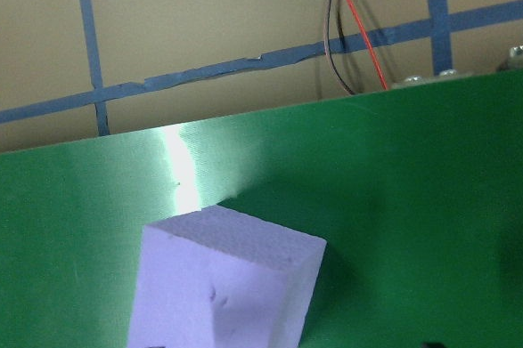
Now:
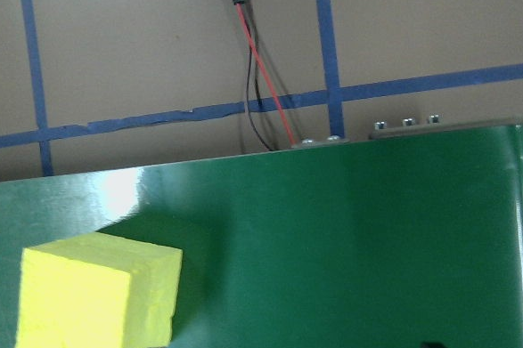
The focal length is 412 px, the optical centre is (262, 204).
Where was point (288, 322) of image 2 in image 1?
[385, 311]
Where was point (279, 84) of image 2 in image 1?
[368, 15]
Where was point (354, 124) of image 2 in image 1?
[466, 60]
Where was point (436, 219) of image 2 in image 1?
out of view
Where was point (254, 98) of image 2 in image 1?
[335, 36]
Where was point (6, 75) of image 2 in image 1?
[59, 31]
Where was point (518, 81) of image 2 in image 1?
out of view
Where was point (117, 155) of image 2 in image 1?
[176, 114]
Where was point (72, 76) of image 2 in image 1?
[126, 26]
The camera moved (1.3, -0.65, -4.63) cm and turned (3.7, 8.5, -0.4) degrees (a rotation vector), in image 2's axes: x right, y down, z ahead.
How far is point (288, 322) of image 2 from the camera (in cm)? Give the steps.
Same point in image 1: (385, 311)
Lens distortion: small
Without the rotation = (385, 311) rotated by (-3.7, -8.5, 0.4) degrees = (322, 337)
Shift in x = 322 - 288 = 34 px
Pixels from centre = 322 - 262 = 60 px
Depth = (focal length × move right - pixels from centre × move ahead) / shift = (412 × 1.3 - 60 × (-4.63)) / 34 = (535.6 - (-277.8)) / 34 = 813.4 / 34 = 23.9 cm
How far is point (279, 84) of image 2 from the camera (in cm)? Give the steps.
Same point in image 1: (368, 15)
Lens distortion: small
Without the rotation = (368, 15) rotated by (-3.7, -8.5, 0.4) degrees = (304, 51)
Shift in y = 51 - 84 = -33 px
Pixels from centre = 51 - 204 = -153 px
Depth = (focal length × move down - pixels from centre × move ahead) / shift = (412 × (-0.65) - (-153) × (-4.63)) / (-33) = (-267.8 - 708.39) / (-33) = -976.19 / (-33) = 29.6 cm
